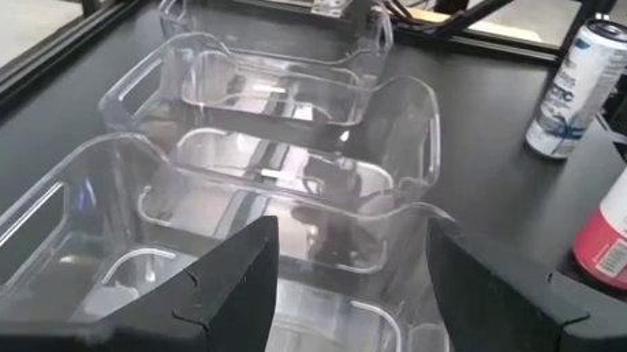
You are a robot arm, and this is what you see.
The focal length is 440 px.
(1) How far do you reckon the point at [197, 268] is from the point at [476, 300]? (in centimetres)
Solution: 5.1 centimetres
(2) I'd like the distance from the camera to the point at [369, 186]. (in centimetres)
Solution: 43.1 centimetres
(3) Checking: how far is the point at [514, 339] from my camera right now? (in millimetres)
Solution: 70 millimetres
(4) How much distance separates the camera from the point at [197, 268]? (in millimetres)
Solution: 77 millimetres
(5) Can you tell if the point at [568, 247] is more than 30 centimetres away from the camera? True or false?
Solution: True
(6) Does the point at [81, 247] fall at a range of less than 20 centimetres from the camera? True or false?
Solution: False
